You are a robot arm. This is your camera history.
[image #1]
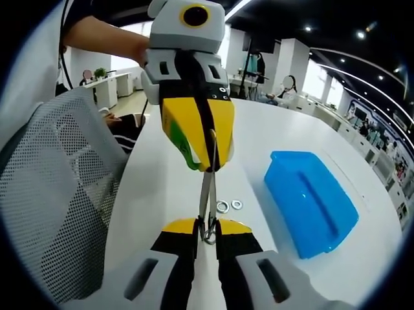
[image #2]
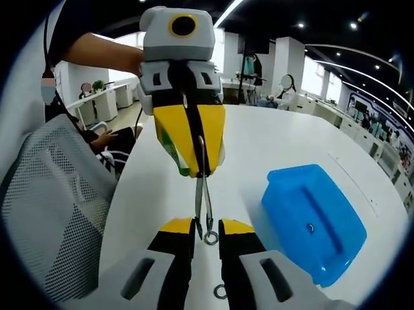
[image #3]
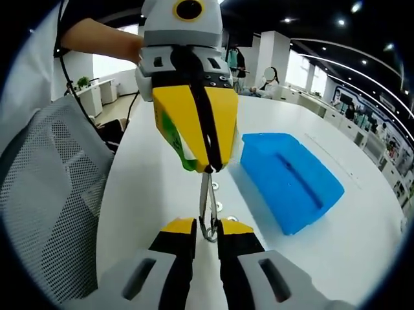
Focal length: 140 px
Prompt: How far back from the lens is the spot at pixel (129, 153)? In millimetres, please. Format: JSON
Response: {"answer_mm": 234}

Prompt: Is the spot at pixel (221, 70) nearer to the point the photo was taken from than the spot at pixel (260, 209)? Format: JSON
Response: {"answer": true}

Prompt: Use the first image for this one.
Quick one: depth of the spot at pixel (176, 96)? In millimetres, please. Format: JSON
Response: {"answer_mm": 82}

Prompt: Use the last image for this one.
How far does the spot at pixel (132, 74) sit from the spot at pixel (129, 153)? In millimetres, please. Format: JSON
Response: {"answer_mm": 4391}

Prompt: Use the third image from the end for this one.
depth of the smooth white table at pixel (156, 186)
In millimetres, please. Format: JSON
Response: {"answer_mm": 182}

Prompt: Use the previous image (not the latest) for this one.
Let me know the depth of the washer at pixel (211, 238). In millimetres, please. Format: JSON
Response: {"answer_mm": 143}

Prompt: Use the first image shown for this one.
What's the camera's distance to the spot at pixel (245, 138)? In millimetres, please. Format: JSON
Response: {"answer_mm": 325}

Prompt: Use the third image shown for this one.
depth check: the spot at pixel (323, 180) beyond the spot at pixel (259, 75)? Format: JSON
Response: {"answer": false}

